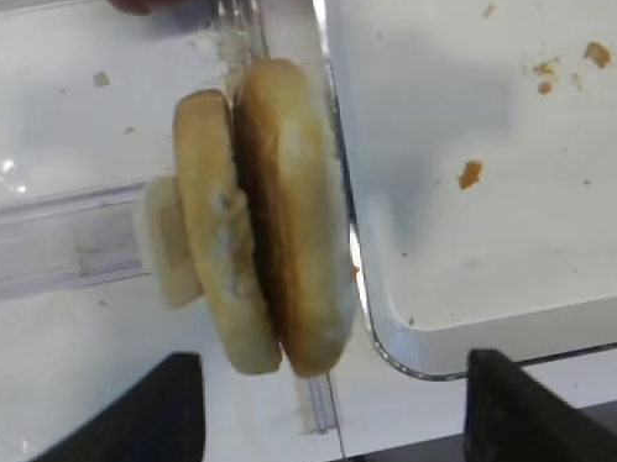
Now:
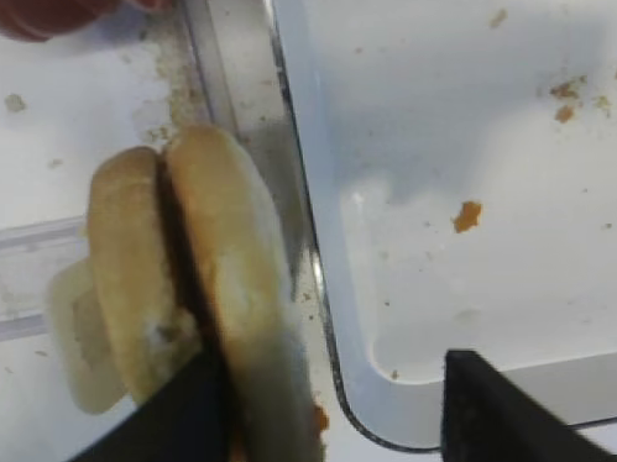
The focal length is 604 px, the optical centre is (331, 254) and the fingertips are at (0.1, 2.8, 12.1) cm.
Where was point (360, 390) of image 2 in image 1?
[384, 330]
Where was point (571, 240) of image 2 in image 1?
[556, 195]
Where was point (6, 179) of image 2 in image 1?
[88, 144]
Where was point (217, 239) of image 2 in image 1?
[281, 110]
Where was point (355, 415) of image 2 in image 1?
[380, 342]
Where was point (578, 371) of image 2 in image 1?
[571, 314]
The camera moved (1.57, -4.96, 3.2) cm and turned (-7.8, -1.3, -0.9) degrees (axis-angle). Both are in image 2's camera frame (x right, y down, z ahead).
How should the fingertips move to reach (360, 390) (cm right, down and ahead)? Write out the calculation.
Match in image 1: (384, 330)
Lens distortion: small
With the camera's turn undone = (384, 330) rotated by (7.8, 1.3, 0.9) degrees = (397, 248)
Shift in y = 248 − 390 = -142 px
Pixels from centre = 248 − 254 = -6 px
Depth = (focal length × move down − pixels from centre × move ahead) / shift = (604 × (-4.96) − (-6) × 3.2) / (-142) = (-2995.84 − (-19.2)) / (-142) = -2976.64 / (-142) = 21.0 cm
Right of the camera = (x − centre x) × depth / focal length = (360 − 331) × 21.0 / 604 = 1.0 cm
Down from the camera = (y − centre y) × depth / focal length = (390 − 254) × 21.0 / 604 = 4.7 cm
From the fingertips = (right, down, depth) − fingertips = (1.0, 4.7, 21.0) − (0.1, 2.8, 12.1) = (0.9, 1.9, 8.9) cm
Between the fingers? no
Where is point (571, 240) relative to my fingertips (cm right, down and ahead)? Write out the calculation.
Match in image 1: (556, 195)
Lens distortion: small
With the camera's turn undone = (556, 195) rotated by (7.8, 1.3, 0.9) degrees = (579, 113)
Shift in y = 113 − 240 = -127 px
Pixels from centre = 113 − 254 = -141 px
Depth = (focal length × move down − pixels from centre × move ahead) / shift = (604 × (-4.96) − (-141) × 3.2) / (-127) = (-2995.84 − (-451.2)) / (-127) = -2544.64 / (-127) = 20.0 cm
Right of the camera = (x − centre x) × depth / focal length = (571 − 331) × 20.0 / 604 = 7.9 cm
Down from the camera = (y − centre y) × depth / focal length = (240 − 254) × 20.0 / 604 = -0.5 cm
From the fingertips = (right, down, depth) − fingertips = (7.9, -0.5, 20.0) − (0.1, 2.8, 12.1) = (7.8, -3.3, 7.9) cm
Between the fingers? no
